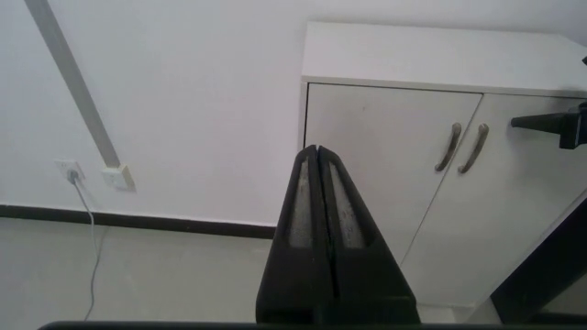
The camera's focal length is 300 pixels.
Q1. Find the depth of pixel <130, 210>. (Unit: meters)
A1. 1.028 m

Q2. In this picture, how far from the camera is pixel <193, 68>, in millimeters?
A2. 687 mm

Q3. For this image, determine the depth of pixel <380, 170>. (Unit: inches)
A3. 19.6 in

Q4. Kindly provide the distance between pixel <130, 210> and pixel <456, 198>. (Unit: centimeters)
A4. 98.3 cm

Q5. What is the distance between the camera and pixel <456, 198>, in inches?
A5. 20.8 in

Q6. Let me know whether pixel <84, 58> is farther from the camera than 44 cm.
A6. yes

